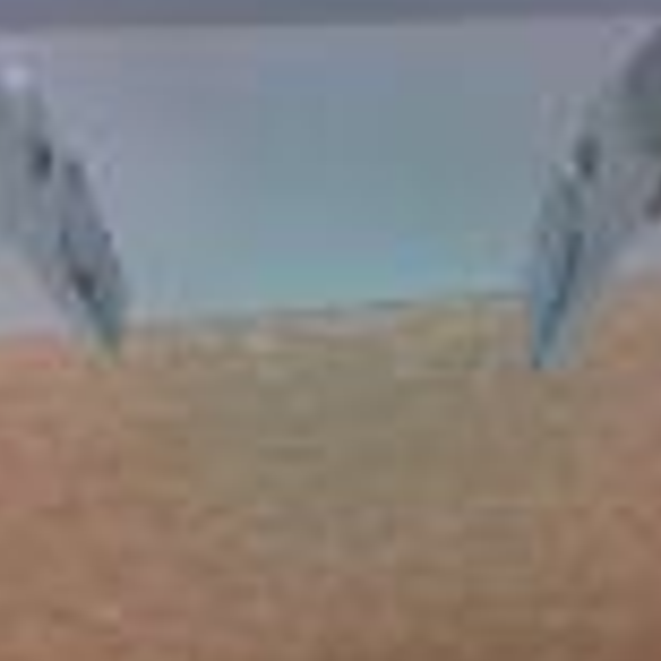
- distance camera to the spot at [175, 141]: 513 mm
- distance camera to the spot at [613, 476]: 420 mm
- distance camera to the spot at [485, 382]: 464 mm
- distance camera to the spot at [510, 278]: 533 mm
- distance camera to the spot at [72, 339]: 489 mm
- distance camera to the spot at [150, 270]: 529 mm
